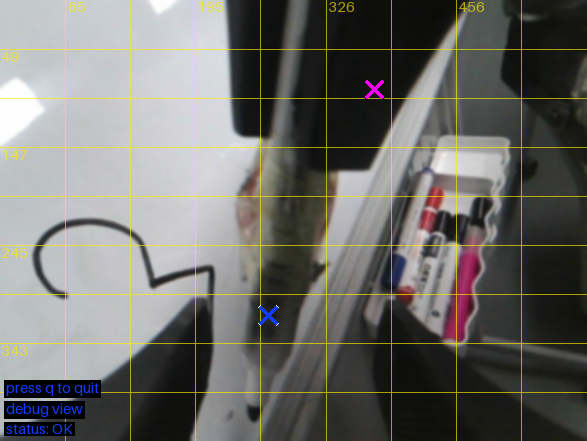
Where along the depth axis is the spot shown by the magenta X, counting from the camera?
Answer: 8.3 cm
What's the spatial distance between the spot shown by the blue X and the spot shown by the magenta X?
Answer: 6.3 cm
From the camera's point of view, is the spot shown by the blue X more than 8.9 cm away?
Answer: yes
